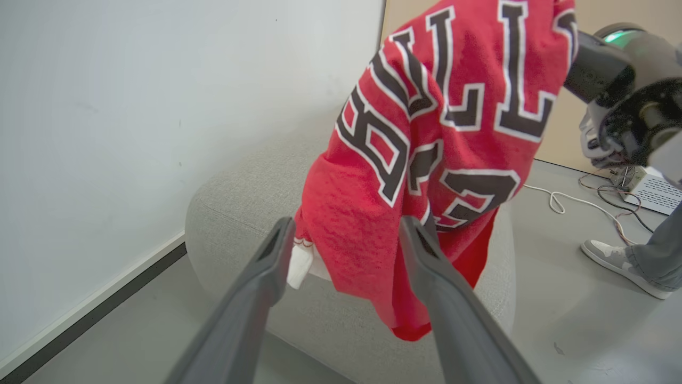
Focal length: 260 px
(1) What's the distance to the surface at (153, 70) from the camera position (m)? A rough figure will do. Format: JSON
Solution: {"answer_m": 0.51}
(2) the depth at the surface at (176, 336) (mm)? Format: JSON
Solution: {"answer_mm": 565}
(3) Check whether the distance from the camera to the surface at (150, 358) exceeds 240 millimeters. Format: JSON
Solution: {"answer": true}
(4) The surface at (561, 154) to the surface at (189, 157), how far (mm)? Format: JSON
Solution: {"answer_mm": 1777}
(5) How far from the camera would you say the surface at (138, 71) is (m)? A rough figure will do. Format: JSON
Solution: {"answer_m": 0.49}
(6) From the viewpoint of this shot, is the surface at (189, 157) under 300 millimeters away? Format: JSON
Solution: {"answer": false}
